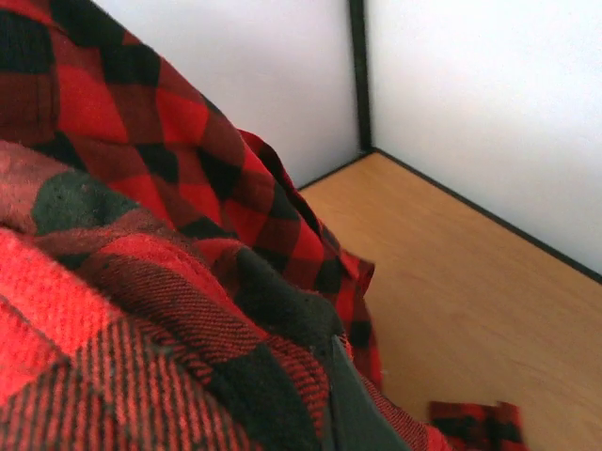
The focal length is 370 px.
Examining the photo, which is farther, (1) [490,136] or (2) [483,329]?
(1) [490,136]

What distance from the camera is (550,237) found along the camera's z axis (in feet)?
2.00

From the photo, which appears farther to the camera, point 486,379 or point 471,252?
point 471,252

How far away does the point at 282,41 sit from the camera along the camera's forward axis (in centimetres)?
71.1

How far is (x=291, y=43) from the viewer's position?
0.72 m

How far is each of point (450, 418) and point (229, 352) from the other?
47.5 centimetres

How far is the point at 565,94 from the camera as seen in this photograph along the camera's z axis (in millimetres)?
484

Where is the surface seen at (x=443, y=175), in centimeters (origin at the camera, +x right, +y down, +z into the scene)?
(29.8, -10.1, 76.6)

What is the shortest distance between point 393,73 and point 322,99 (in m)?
0.16

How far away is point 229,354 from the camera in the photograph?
0.07m

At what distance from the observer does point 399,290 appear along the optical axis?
1.947 ft

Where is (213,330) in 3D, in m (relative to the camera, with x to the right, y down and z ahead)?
(-0.016, 0.020, 0.069)

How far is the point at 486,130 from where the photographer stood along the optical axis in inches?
24.37

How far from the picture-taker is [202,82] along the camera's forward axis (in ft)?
2.20

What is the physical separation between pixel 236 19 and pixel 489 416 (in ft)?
2.35

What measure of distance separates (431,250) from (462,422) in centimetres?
28.2

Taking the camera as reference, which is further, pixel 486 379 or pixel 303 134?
pixel 303 134
